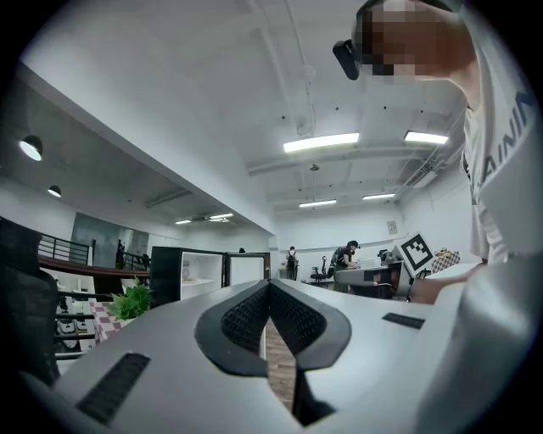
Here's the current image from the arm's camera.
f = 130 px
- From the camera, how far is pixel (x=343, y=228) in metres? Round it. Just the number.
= 4.8
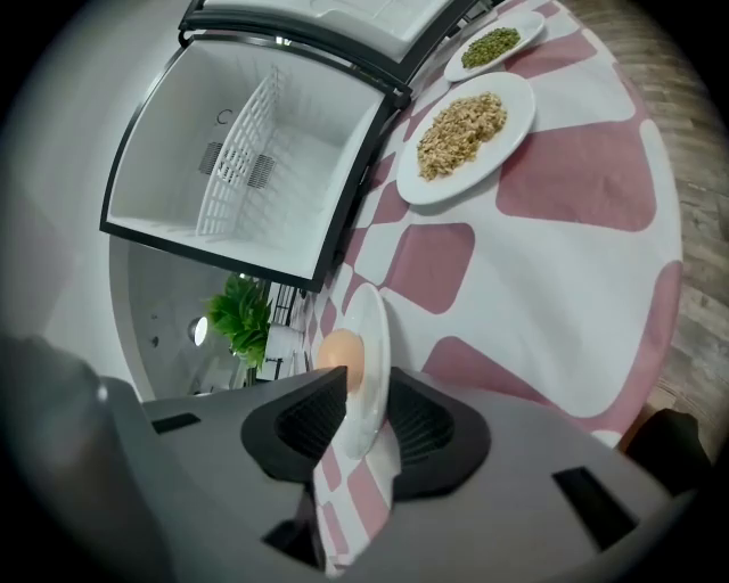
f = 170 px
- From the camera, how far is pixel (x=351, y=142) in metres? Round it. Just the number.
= 0.3
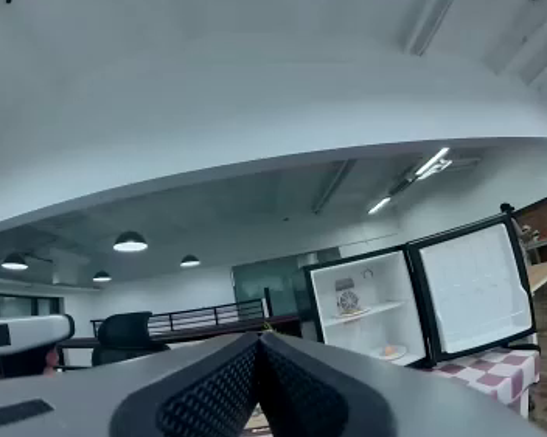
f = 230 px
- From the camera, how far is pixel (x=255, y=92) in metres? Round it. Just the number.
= 2.0
